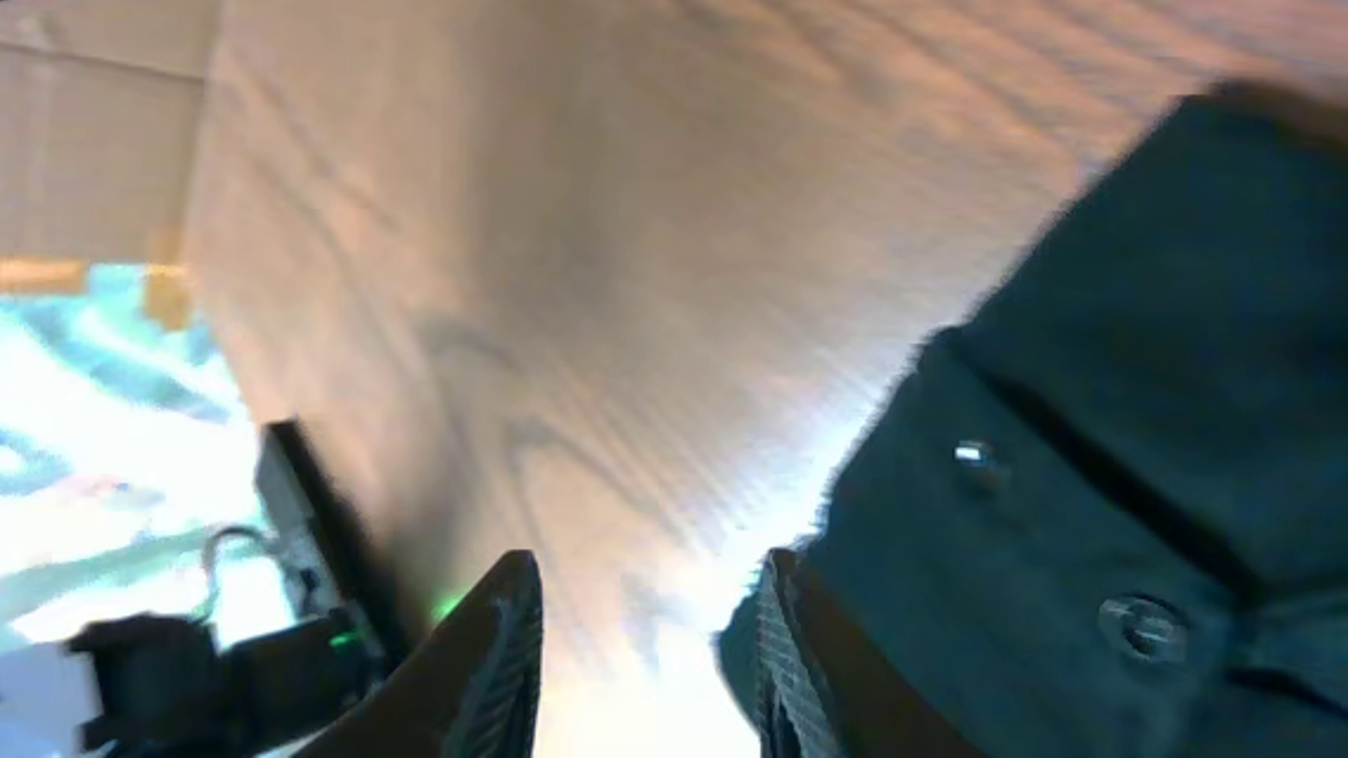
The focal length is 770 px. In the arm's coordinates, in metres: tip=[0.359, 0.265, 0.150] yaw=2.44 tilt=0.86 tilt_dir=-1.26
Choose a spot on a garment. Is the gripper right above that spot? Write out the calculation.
Garment: at (1114, 553)
Going straight down, the gripper lands at: (999, 477)
Error right in the picture ≈ 0.024 m
Error up in the picture ≈ -0.013 m
Picture right, in the arm's axes = (cos(yaw), sin(yaw)) = (cos(2.44), sin(2.44)) = (-0.764, 0.645)
Picture up, in the arm's axes = (-sin(yaw), cos(yaw)) = (-0.645, -0.764)
Move = error right × picture right + error up × picture up = 0.024 × (-0.764, 0.645) + (-0.013) × (-0.645, -0.764) = (-0.010, 0.025) m
New position = tip + move = (0.359, 0.265) + (-0.010, 0.025) = (0.349, 0.290) m
Length of the move = √((-0.010)² + 0.025²) = 0.027 m
Lined up (within 0.02 m)? 0.027 ≥ 0.02, so no
